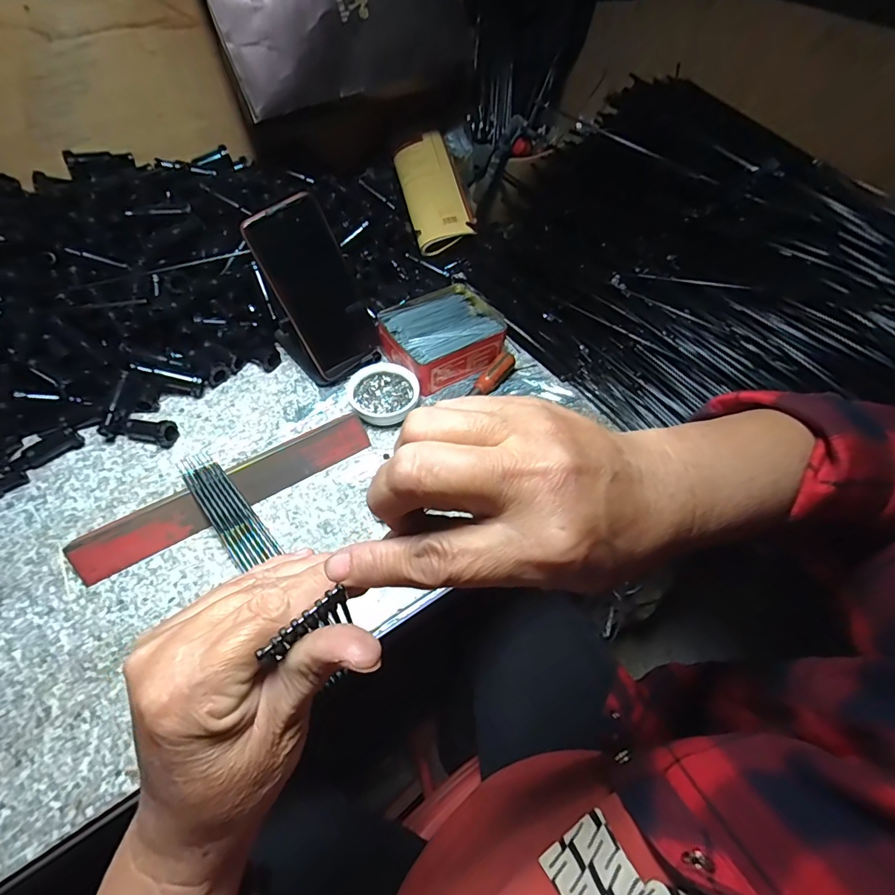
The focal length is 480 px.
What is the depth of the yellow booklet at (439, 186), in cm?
66.2
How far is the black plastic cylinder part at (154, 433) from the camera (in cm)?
46.5
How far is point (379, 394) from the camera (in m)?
0.49
